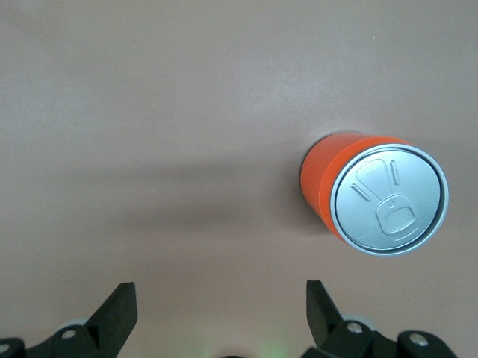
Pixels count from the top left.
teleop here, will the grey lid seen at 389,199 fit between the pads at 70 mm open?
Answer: No.
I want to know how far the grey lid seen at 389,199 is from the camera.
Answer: 15.9 in.
